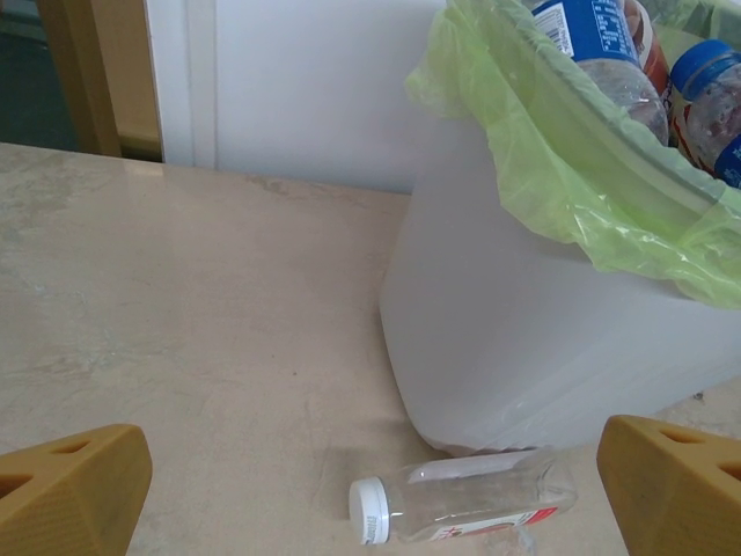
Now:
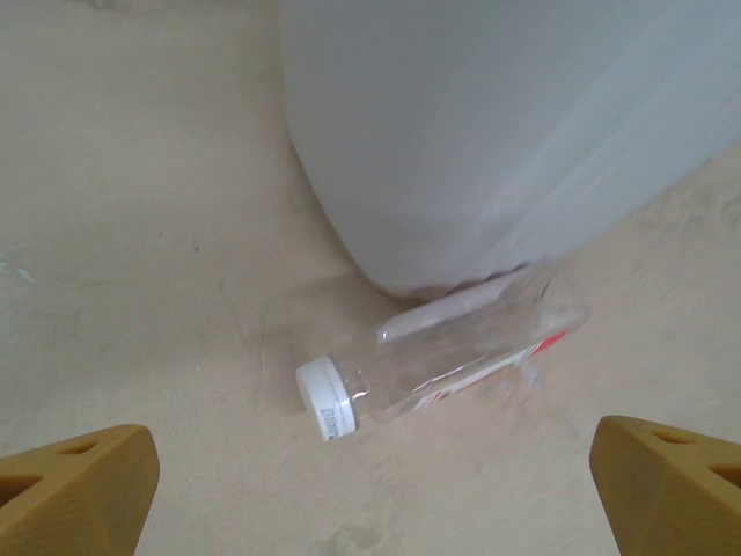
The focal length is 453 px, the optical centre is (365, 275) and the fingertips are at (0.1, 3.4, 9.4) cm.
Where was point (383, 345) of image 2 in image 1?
[418, 482]
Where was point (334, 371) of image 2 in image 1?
[382, 490]
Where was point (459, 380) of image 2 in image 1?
[470, 522]
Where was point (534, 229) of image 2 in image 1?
[540, 424]
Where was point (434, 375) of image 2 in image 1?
[453, 513]
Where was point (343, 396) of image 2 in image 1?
[385, 511]
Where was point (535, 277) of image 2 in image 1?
[540, 460]
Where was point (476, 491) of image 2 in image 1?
out of view
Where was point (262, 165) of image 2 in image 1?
[352, 322]
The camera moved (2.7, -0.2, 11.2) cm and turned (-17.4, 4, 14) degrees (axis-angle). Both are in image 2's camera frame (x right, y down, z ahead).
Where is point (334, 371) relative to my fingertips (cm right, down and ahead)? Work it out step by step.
Same point in image 1: (382, 490)
Lens distortion: small
Without the rotation = (382, 490) rotated by (17.4, -4, -14) degrees = (381, 334)
Shift in x = 381 − 334 = 47 px
Pixels from centre = 381 − 365 = 16 px
Depth = (focal length × move right − pixels from centre × move ahead) ÷ shift = (453 × 2.7 − 16 × 11.2) ÷ 47 = (1223.1 − 179.2) ÷ 47 = 1043.9 ÷ 47 = 22.2 cm
Right of the camera = (x − centre x) × depth ÷ focal length = (334 − 365) × 22.2 ÷ 453 = -1.5 cm
Down from the camera = (y − centre y) × depth ÷ focal length = (371 − 275) × 22.2 ÷ 453 = 4.7 cm
From the fingertips = (right, down, depth) − fingertips = (-1.5, 4.7, 22.2) − (0.1, 3.4, 9.4) = (-1.6, 1.3, 12.8) cm
Would the fingertips close on that exact spot? no
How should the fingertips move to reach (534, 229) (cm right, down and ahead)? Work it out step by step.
Same point in image 1: (540, 424)
Lens distortion: small
Without the rotation = (540, 424) rotated by (17.4, -4, -14) degrees = (512, 241)
Shift in x = 512 − 534 = -22 px
Pixels from centre = 512 − 365 = 147 px
Depth = (focal length × move right − pixels from centre × move ahead) ÷ shift = (453 × 2.7 − 147 × 11.2) ÷ (-22) = (1223.1 − 1646.4) ÷ (-22) = -423.3 ÷ (-22) = 19.2 cm
Right of the camera = (x − centre x) × depth ÷ focal length = (534 − 365) × 19.2 ÷ 453 = 7.2 cm
Down from the camera = (y − centre y) × depth ÷ focal length = (229 − 275) × 19.2 ÷ 453 = -1.9 cm
From the fingertips = (right, down, depth) − fingertips = (7.2, -1.9, 19.2) − (0.1, 3.4, 9.4) = (7.1, -5.3, 9.8) cm
Would the fingertips close on that exact spot? no
